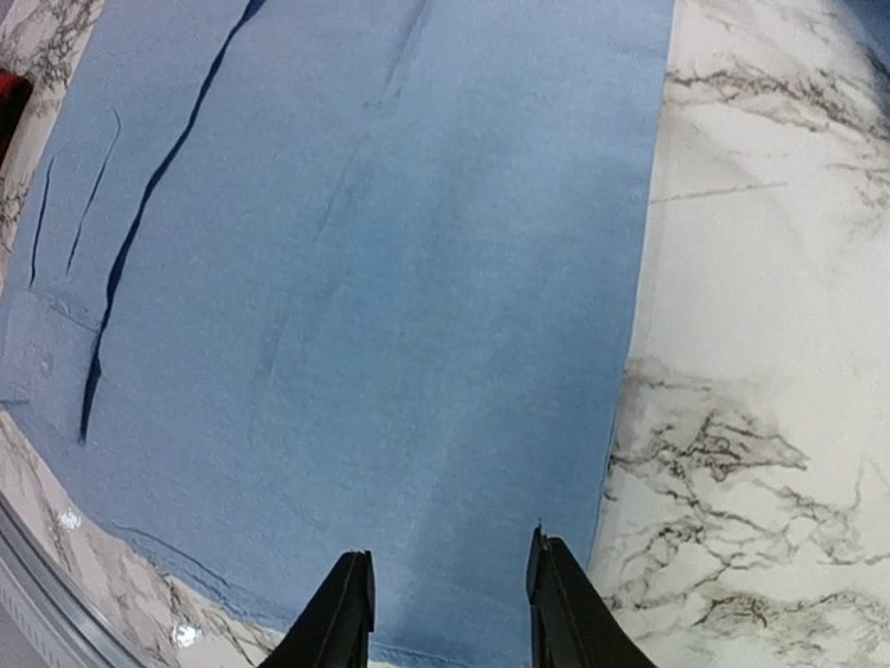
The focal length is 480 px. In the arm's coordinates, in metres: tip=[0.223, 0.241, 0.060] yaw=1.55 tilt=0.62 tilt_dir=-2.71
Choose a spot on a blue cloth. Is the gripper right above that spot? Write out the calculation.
Blue cloth: at (326, 260)
Where the gripper would land: (481, 516)
Error right in the picture: about -0.051 m
Error up in the picture: about 0.081 m
Picture right, in the arm's axes = (cos(yaw), sin(yaw)) = (cos(1.55), sin(1.55)) = (0.021, 1.000)
Picture up, in the arm's axes = (-sin(yaw), cos(yaw)) = (-1.000, 0.021)
Move = error right * picture right + error up * picture up = -0.051 * (0.021, 1.000) + 0.081 * (-1.000, 0.021) = (-0.082, -0.049) m
Target = tip + move = (0.223, 0.241) + (-0.082, -0.049) = (0.141, 0.192) m
Distance to move = sqrt((-0.082)^2 + (-0.049)^2) = 0.096 m
Lined up (within 0.02 m)? 0.096 >= 0.02, so no
